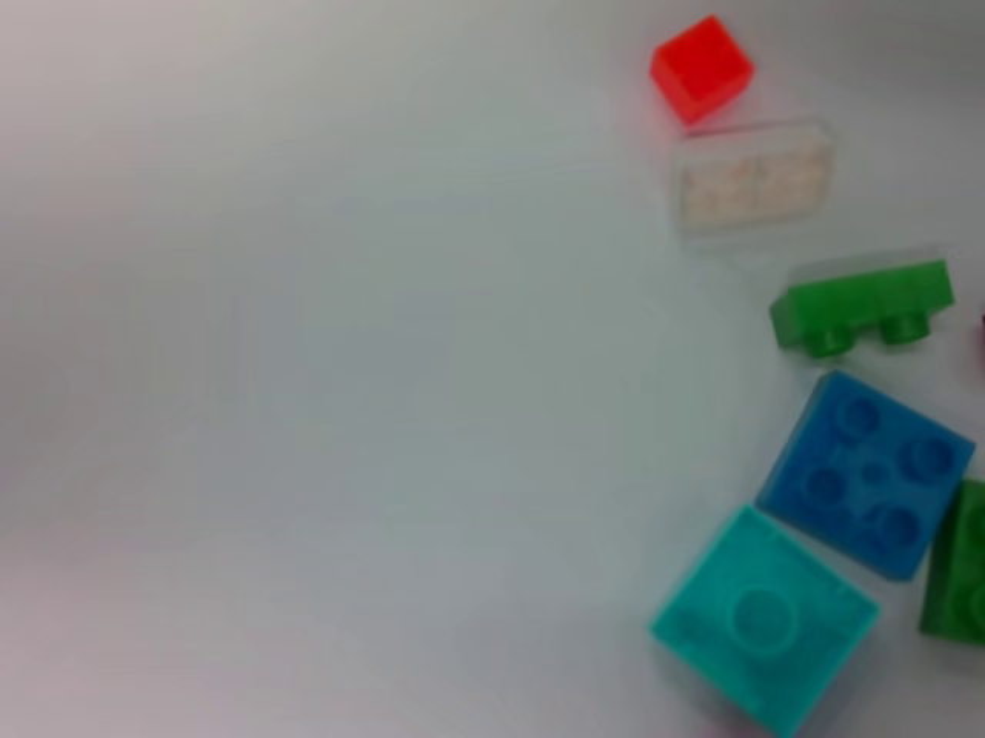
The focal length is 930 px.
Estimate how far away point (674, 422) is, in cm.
19.6
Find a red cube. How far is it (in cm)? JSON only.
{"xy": [699, 68], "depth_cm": 20.0}
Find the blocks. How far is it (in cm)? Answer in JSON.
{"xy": [765, 618], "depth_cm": 17.8}
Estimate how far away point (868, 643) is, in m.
0.187
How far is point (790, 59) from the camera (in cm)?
21.2
